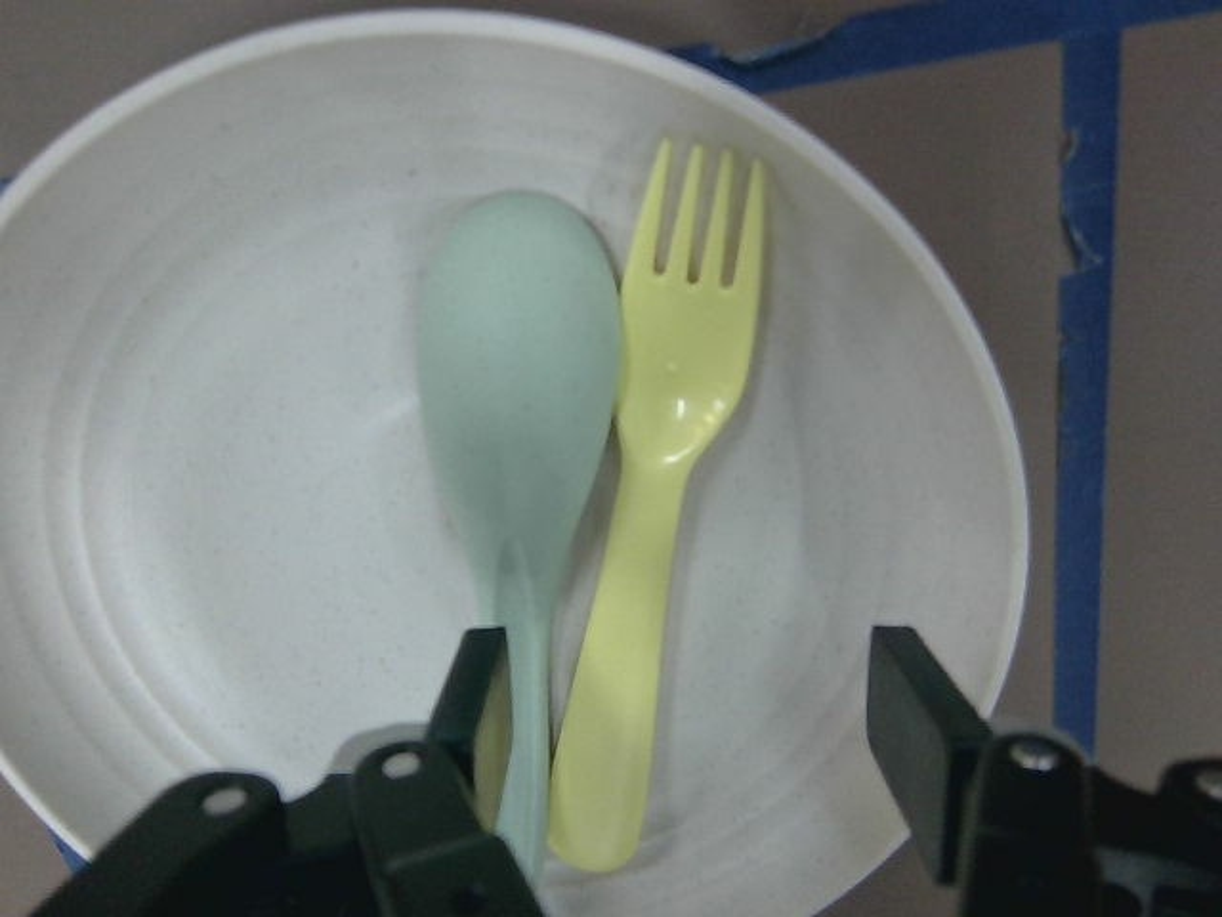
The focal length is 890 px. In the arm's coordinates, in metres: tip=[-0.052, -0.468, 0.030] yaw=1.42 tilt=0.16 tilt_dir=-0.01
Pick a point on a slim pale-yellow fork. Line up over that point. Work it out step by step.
Slim pale-yellow fork: pixel (690, 316)
Spot straight below the gripper: (679, 579)
Gap right in the picture ≈ 0.001 m
Gap up in the picture ≈ 0.060 m
Picture right, in the arm's axes = (cos(yaw), sin(yaw)) = (cos(1.42), sin(1.42)) = (0.150, 0.989)
Picture up, in the arm's axes = (-sin(yaw), cos(yaw)) = (-0.989, 0.150)
Move = gap right * picture right + gap up * picture up = 0.001 * (0.150, 0.989) + 0.060 * (-0.989, 0.150) = (-0.059, 0.010) m
New position = tip + move = (-0.052, -0.468) + (-0.059, 0.010) = (-0.111, -0.458) m
Distance to move = sqrt((-0.059)^2 + 0.010^2) = 0.060 m
Already lined up (within 0.02 m)? 0.060 >= 0.02, so no
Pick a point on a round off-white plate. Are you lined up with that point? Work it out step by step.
Round off-white plate: pixel (235, 583)
Spot straight below the gripper: (679, 579)
Gap right in the picture ≈ -0.092 m
Gap up in the picture ≈ 0.003 m
Picture right, in the arm's axes = (cos(yaw), sin(yaw)) = (cos(1.42), sin(1.42)) = (0.150, 0.989)
Picture up, in the arm's axes = (-sin(yaw), cos(yaw)) = (-0.989, 0.150)
Move = gap right * picture right + gap up * picture up = -0.092 * (0.150, 0.989) + 0.003 * (-0.989, 0.150) = (-0.017, -0.091) m
New position = tip + move = (-0.052, -0.468) + (-0.017, -0.091) = (-0.069, -0.559) m
Distance to move = sqrt((-0.017)^2 + (-0.091)^2) = 0.093 m
Lined up (within 0.02 m)? 0.093 >= 0.02, so no
